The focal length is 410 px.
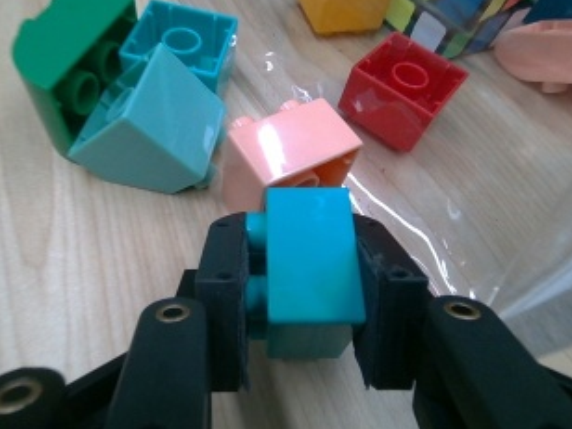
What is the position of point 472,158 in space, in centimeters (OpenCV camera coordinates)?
(7.1, -2.1, 15.9)

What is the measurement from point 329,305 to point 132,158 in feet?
0.239

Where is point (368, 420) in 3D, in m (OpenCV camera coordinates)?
(0.021, 0.053, 0.104)

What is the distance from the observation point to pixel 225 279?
0.226ft

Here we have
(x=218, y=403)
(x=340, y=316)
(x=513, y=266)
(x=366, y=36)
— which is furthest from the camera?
(x=366, y=36)

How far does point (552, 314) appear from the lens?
0.084m

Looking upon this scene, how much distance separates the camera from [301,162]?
86 mm

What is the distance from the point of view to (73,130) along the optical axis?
12.1 centimetres

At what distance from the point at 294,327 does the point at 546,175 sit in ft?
0.448

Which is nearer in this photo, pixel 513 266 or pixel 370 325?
pixel 370 325

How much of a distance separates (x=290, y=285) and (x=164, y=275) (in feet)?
0.173

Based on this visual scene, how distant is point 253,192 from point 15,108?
0.333 ft

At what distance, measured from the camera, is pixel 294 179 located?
8.8cm

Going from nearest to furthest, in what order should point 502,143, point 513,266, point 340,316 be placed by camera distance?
point 340,316
point 513,266
point 502,143

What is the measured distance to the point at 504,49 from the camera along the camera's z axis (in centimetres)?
19.0

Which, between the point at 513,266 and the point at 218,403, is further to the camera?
the point at 513,266

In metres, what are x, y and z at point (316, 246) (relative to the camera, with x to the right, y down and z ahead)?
(0.006, 0.006, 0.078)

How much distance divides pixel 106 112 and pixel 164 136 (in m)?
0.033

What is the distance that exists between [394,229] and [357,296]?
65 mm

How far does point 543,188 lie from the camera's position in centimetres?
15.7

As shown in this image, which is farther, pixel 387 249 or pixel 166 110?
pixel 166 110

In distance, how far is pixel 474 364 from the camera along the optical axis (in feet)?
0.182

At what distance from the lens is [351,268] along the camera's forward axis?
3.04 inches
